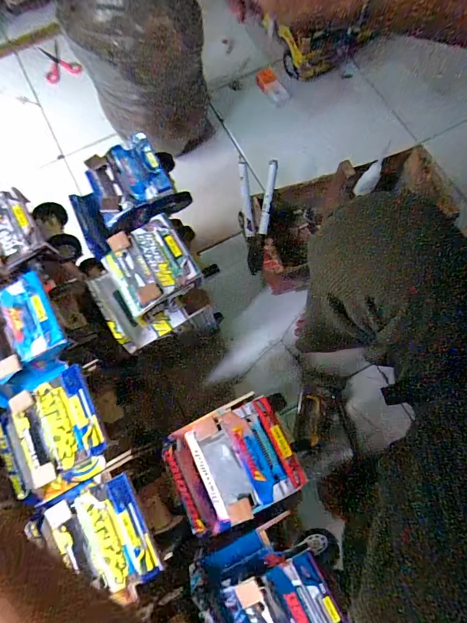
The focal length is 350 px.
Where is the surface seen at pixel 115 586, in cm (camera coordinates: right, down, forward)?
(-11.7, 27.2, 34.4)

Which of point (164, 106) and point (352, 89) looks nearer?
point (164, 106)

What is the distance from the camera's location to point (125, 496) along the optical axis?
0.36 meters

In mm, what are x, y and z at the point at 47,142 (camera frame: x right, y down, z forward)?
(-464, -421, 867)

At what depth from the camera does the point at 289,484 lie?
36.4 cm

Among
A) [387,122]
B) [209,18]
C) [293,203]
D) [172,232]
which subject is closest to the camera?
[172,232]

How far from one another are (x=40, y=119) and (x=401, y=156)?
86.6 centimetres

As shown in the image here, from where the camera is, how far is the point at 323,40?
0.76 meters

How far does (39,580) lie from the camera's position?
19.2 centimetres

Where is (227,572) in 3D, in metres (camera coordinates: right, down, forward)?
(-0.007, 0.299, 0.398)

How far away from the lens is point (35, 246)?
445 mm

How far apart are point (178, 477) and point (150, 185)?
0.37 meters

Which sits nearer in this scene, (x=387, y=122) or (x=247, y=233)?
(x=247, y=233)

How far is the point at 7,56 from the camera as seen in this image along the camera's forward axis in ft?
3.00

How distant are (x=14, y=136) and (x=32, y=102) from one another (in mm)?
102

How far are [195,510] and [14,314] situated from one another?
318 mm

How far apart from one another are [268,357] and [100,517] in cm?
44.3

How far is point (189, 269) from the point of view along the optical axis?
16.85 inches

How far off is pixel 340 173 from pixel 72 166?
64.7cm

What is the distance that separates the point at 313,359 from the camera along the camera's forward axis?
719 millimetres

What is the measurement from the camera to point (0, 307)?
0.42m

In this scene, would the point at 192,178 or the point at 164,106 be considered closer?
the point at 164,106

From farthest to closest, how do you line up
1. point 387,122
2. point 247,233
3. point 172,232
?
point 387,122 → point 247,233 → point 172,232
